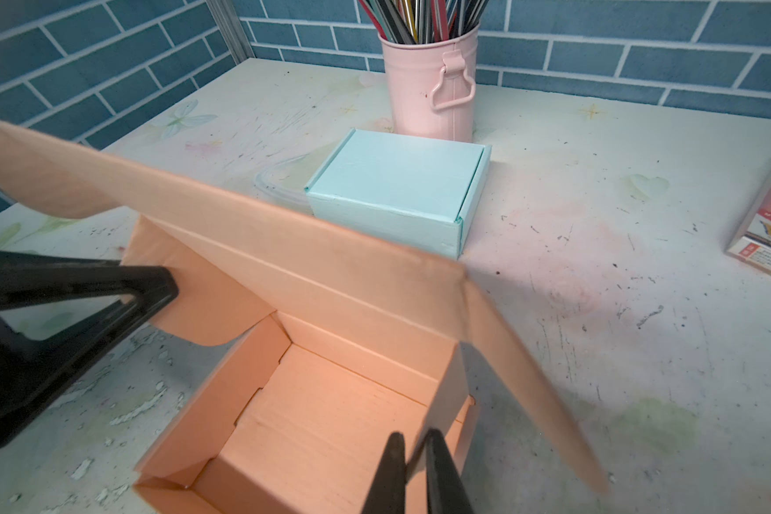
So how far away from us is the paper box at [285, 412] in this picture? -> 20.6cm
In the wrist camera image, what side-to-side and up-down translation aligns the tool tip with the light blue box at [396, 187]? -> 1.0cm to the left and 3.3cm up
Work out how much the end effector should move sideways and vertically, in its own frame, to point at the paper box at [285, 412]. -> 8.5cm to the left and 8.5cm down
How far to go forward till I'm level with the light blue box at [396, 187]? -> 21.0cm
